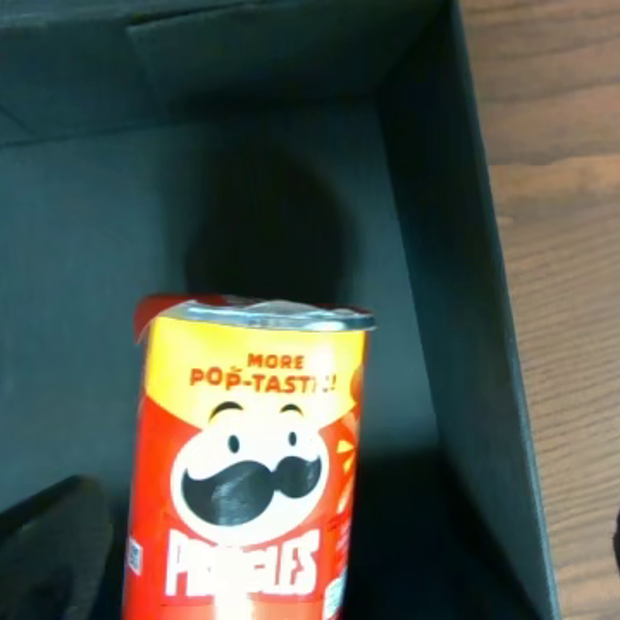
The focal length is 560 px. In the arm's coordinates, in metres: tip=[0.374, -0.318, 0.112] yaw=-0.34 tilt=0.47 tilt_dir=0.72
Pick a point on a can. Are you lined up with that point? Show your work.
Can: at (205, 519)
Where the gripper would land: (276, 385)
Error right in the image ≈ -0.024 m
Error up in the image ≈ -0.013 m
Image right, in the arm's axes = (cos(yaw), sin(yaw)) = (cos(-0.34), sin(-0.34)) = (0.943, -0.333)
Image up, in the arm's axes = (-sin(yaw), cos(yaw)) = (0.333, 0.943)
Move = error right × image right + error up × image up = -0.024 × (0.943, -0.333) + (-0.013) × (0.333, 0.943) = (-0.027, -0.004) m
New position = tip + move = (0.374, -0.318) + (-0.027, -0.004) = (0.347, -0.322) m
Distance to move = √((-0.027)² + (-0.004)²) = 0.027 m
Lined up (within 0.02 m)? 0.027 ≥ 0.02, so no
